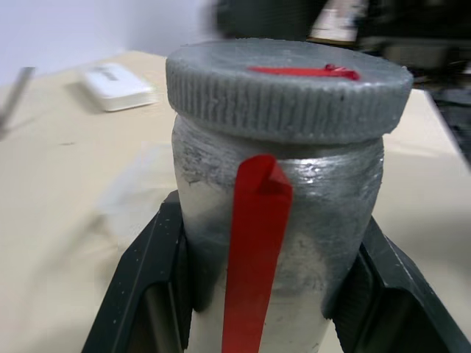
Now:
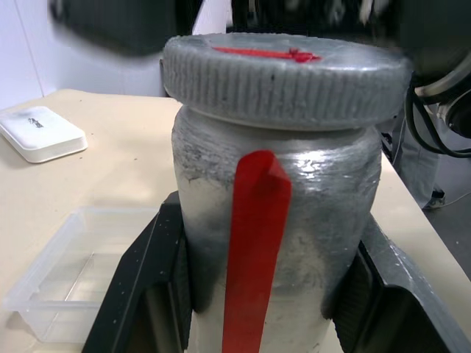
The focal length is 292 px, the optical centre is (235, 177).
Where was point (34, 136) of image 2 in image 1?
[110, 87]
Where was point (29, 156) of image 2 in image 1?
[105, 104]
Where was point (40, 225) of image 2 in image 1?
[114, 163]
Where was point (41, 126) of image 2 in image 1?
[115, 79]
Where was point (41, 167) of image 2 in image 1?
[114, 115]
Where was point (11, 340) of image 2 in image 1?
[94, 247]
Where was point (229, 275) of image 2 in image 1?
on the gripper
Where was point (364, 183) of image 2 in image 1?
on the gripper
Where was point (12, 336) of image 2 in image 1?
[95, 244]
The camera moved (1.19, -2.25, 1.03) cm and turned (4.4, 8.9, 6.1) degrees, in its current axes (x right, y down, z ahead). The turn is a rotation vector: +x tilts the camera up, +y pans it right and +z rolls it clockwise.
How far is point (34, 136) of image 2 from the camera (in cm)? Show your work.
Match in image 1: (110, 87)
Lens distortion: small
Corrected for the turn = (110, 87) rotated by (-4.4, -8.9, -6.1) degrees = (47, 121)
Parallax in y = 121 - 136 = -15 px
Pixels from centre = 121 - 177 = -56 px
Depth = (focal length * move down - pixels from centre * move ahead) / parallax = (292 * (-2.25) - (-56) * 1.03) / (-15) = (-657 - (-57.68)) / (-15) = -599.32 / (-15) = 40.0 cm
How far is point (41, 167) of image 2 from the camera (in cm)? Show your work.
Match in image 1: (114, 115)
Lens distortion: small
Corrected for the turn = (114, 115) rotated by (-4.4, -8.9, -6.1) degrees = (53, 151)
Parallax in y = 151 - 167 = -16 px
Pixels from centre = 151 - 177 = -26 px
Depth = (focal length * move down - pixels from centre * move ahead) / parallax = (292 * (-2.25) - (-26) * 1.03) / (-16) = (-657 - (-26.78)) / (-16) = -630.22 / (-16) = 39.4 cm
